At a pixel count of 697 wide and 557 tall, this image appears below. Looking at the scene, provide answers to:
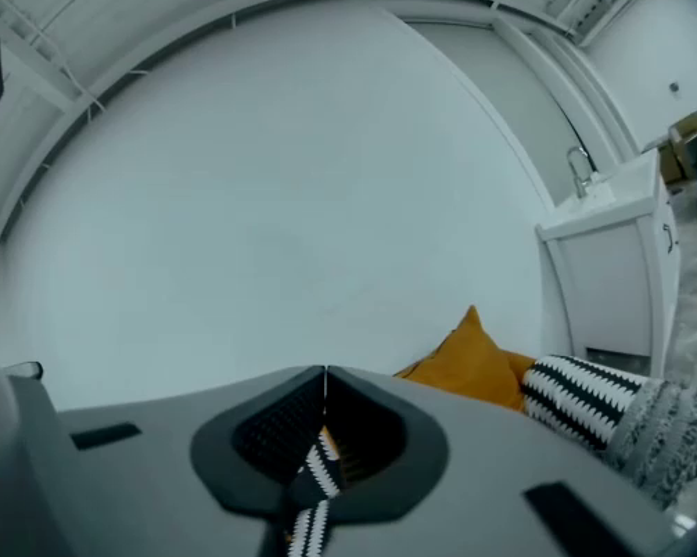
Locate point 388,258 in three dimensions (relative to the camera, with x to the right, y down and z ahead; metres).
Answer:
(0.127, -0.063, 0.653)

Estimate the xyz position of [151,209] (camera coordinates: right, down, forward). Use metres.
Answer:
(-0.754, -0.257, 0.574)

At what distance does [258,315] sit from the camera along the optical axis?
61.2 centimetres

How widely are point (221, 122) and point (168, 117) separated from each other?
1.067 feet

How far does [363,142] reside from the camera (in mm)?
655

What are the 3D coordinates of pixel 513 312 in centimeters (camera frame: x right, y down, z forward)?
(60.9, 13.1, 67.2)

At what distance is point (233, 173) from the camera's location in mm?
612

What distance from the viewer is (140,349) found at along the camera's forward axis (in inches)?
22.12

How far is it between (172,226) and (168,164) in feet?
0.931

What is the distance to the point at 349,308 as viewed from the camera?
2.090 ft

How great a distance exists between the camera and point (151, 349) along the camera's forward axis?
0.568 meters

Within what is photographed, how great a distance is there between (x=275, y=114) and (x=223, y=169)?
0.966 ft

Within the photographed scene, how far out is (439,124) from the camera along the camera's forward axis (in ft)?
2.236

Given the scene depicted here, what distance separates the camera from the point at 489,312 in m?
0.668

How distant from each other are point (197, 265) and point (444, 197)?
882mm

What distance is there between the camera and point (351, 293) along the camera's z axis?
0.640 m

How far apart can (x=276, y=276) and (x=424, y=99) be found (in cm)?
92.7

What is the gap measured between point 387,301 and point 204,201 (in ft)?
2.333
